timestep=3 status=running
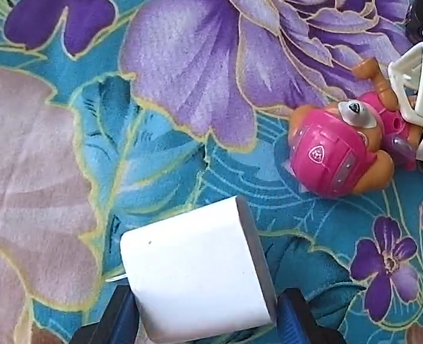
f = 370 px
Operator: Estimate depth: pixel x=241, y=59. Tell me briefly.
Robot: The z-distance from the camera to pixel x=241, y=59 is 161 mm.
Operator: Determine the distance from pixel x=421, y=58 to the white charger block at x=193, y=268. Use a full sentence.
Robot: The 3D distance between pixel x=421, y=58 and the white charger block at x=193, y=268 comes to 135 mm.
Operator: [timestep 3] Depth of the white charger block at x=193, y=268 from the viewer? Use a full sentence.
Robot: The distance between the lens and the white charger block at x=193, y=268 is 109 mm.
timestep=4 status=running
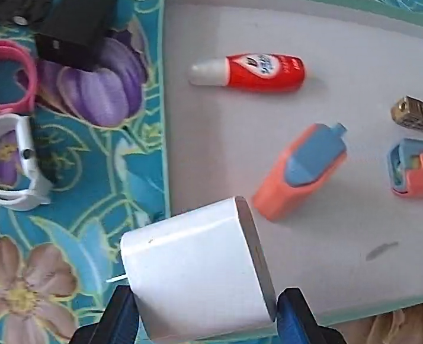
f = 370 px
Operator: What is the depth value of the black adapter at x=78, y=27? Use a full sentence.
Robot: Seen from the camera, the black adapter at x=78, y=27 lies at a depth of 205 mm.
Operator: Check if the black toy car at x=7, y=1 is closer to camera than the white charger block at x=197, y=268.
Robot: no
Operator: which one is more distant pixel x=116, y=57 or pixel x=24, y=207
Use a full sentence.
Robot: Depth comparison of pixel x=116, y=57 and pixel x=24, y=207: the farther is pixel x=116, y=57.
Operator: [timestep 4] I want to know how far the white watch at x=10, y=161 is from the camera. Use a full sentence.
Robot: Measured from the camera, the white watch at x=10, y=161 is 201 mm away.
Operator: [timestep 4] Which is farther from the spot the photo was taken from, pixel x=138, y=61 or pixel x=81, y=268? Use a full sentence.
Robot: Between pixel x=138, y=61 and pixel x=81, y=268, the object deeper in the scene is pixel x=138, y=61.
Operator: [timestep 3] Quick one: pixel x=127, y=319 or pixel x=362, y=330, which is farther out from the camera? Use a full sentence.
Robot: Comparing pixel x=127, y=319 and pixel x=362, y=330, the more distant object is pixel x=362, y=330.
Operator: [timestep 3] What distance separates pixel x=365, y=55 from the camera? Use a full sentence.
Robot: From where the picture was taken, pixel x=365, y=55 is about 180 mm away.
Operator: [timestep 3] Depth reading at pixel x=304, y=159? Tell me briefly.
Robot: The photo places pixel x=304, y=159 at a depth of 134 mm.
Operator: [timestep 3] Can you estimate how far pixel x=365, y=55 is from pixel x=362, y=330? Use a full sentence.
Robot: A string stretched from pixel x=362, y=330 to pixel x=365, y=55 would measure 141 mm.
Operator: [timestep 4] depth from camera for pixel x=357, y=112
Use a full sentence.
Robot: Seen from the camera, pixel x=357, y=112 lies at a depth of 253 mm.
